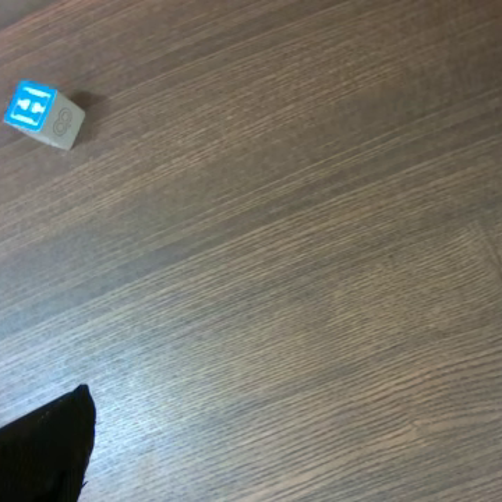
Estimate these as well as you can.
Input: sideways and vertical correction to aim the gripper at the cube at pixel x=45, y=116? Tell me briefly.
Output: About 0.172 m left and 0.030 m up.
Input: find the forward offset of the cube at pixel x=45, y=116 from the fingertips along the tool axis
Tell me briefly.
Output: Roughly 0.222 m ahead of the tips.
